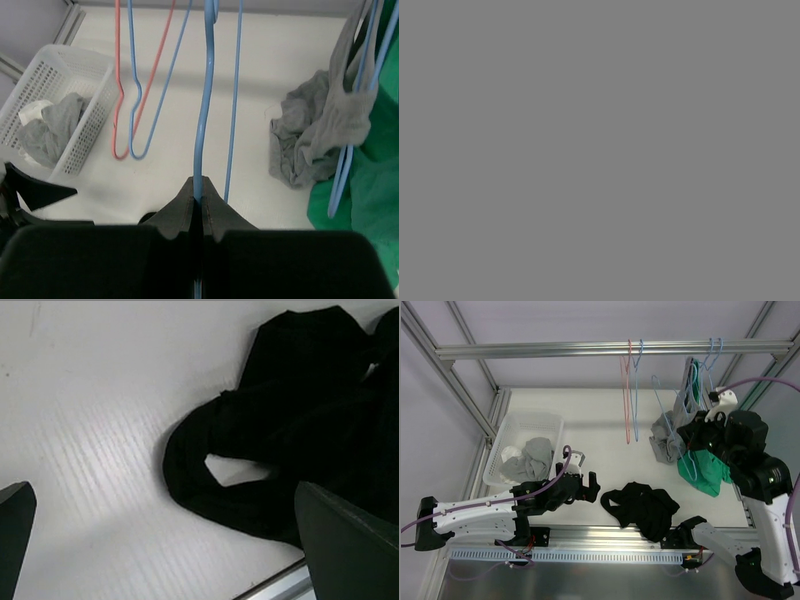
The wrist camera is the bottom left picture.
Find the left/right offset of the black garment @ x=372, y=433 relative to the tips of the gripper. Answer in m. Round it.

right by 0.13 meters

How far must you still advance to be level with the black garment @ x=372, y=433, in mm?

about 106 millimeters

